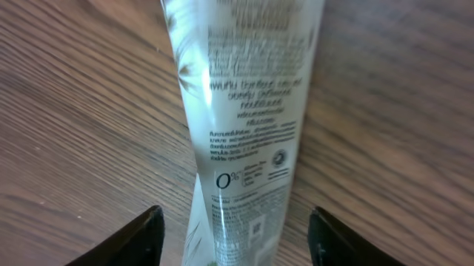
How much should the hand move in the plane at right angles to the fingers to point right at the tube in mm?

Go 3 millimeters right and 66 millimeters up.

